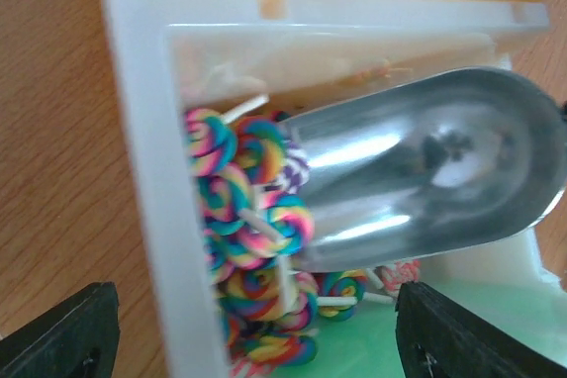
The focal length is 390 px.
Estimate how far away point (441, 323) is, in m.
0.070
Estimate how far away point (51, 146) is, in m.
0.136
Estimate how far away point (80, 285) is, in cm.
13.5
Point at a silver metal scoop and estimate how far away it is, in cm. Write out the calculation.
Pixel: (451, 160)
Endpoints: (409, 83), (444, 250)
Size in the image = √((444 - 409)² + (250 - 83)²) = 171 px
True size ≈ 5.8 cm
Depth = focal length × true size / size in the image = 390 × 5.8 / 171 = 13.2 cm
